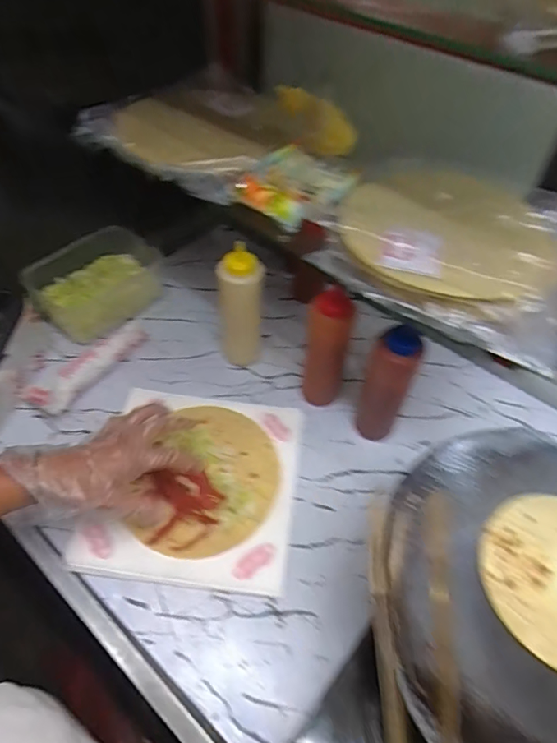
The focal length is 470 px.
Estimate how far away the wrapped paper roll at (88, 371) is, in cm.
69.6
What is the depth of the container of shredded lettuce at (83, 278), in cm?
78.8
